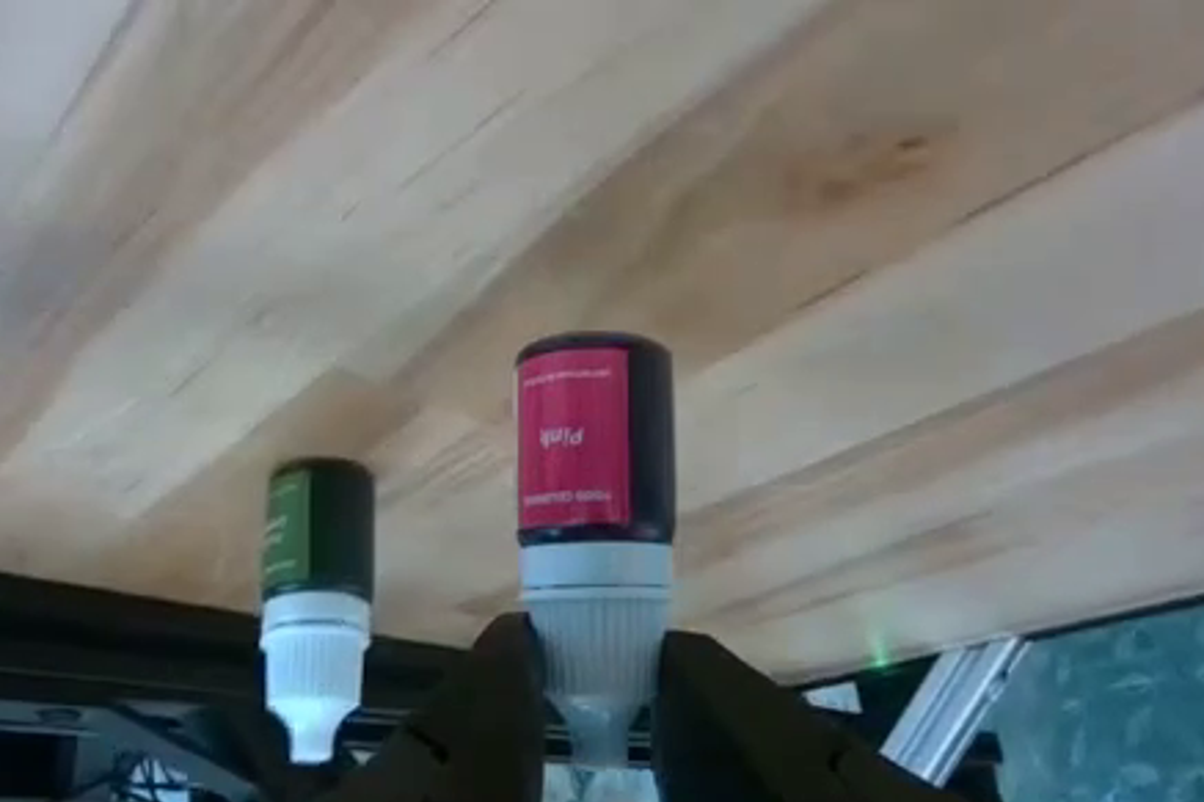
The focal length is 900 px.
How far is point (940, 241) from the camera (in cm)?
11.1
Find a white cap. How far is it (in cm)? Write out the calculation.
Position in the image: (312, 621)
Opposite edges: (314, 593), (314, 762)
Span in pixels = 762 - 593 = 169 px
True span: about 2.7 cm
Depth = focal length * true span / span in pixels = 900 * 2.7 / 169 = 14.4 cm
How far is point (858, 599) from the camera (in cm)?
25.9
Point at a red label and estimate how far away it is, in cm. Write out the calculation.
Position in the image: (568, 381)
Opposite edges: (574, 351), (574, 525)
Span in pixels = 525 - 351 = 174 px
True span: about 1.9 cm
Depth = focal length * true span / span in pixels = 900 * 1.9 / 174 = 9.8 cm
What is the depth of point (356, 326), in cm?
12.0
